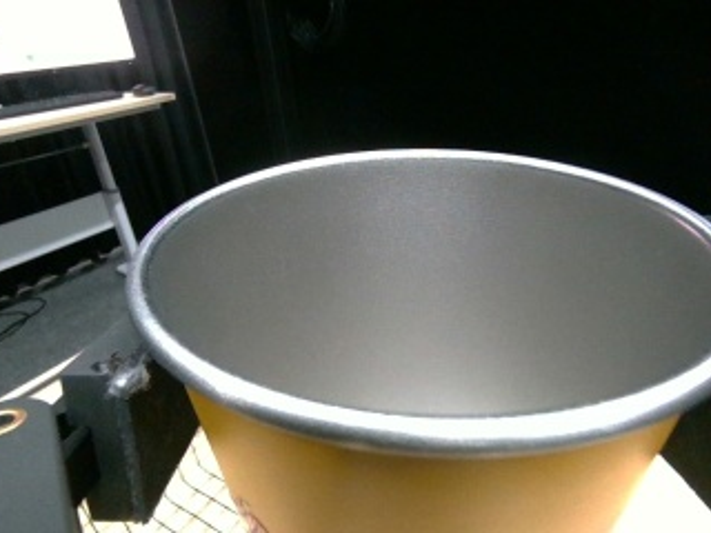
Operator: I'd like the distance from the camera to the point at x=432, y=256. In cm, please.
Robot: It's roughly 10.0 centimetres from the lens.
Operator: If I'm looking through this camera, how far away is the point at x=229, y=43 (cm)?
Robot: Depth: 145.5 centimetres.
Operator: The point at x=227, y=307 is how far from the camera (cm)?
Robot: Around 8.0 centimetres.
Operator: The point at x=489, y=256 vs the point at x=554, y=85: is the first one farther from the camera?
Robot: no
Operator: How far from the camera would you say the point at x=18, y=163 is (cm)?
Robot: 179.0 centimetres from the camera.
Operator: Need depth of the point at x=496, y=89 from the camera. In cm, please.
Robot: It's roughly 108.7 centimetres from the lens.
